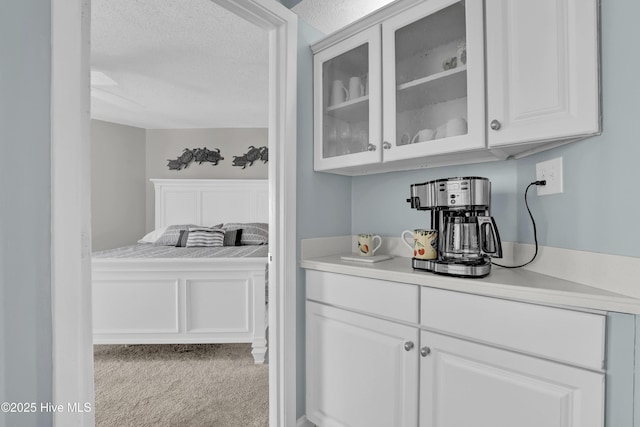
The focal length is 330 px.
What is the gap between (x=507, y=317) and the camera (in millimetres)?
1034

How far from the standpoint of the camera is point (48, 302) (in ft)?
2.99

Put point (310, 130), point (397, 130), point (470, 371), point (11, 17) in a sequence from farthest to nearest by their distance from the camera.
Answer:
point (310, 130) > point (397, 130) > point (470, 371) > point (11, 17)

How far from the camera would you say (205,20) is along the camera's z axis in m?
2.21

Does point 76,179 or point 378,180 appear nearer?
point 76,179

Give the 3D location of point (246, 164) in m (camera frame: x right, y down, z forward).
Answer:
(-1.11, -0.74, 4.98)

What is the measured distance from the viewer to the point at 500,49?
3.75 ft

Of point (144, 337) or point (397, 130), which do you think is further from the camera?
point (144, 337)

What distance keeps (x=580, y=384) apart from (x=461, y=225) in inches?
23.2

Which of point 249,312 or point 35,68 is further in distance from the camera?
point 249,312

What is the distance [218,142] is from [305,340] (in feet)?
13.3

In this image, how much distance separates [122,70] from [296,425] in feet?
10.6

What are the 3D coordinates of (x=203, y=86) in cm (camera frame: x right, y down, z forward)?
(-120, -131, 339)

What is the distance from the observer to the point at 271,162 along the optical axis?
163 cm

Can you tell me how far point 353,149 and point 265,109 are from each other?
9.03 feet

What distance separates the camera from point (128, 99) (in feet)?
12.4

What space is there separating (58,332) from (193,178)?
4.37m

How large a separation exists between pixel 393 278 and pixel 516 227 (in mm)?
612

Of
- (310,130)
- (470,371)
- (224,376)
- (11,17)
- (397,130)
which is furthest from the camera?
(224,376)

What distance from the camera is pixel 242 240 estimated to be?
4070mm

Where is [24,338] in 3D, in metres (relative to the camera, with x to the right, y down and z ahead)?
(-0.78, 0.33, 0.86)

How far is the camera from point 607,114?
3.08 feet

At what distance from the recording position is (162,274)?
101 inches
